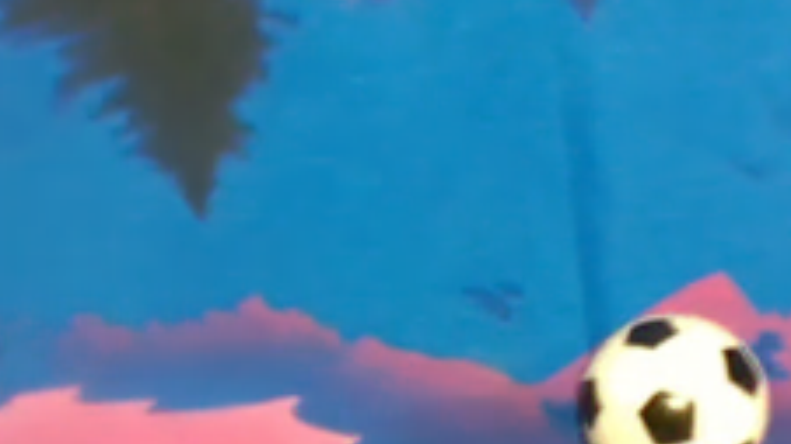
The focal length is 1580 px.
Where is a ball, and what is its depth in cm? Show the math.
Pixel: (670, 403)
Edge pixels: (579, 407), (768, 407)
Span in the image = 768 - 579 = 189 px
Physical span ≈ 3.5 cm
Distance = focal length × physical span / span in the image = 1580 × 3.5 / 189 = 29.3 cm
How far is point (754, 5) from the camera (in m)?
0.318
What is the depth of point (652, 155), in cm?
32.1
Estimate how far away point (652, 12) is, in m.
0.319
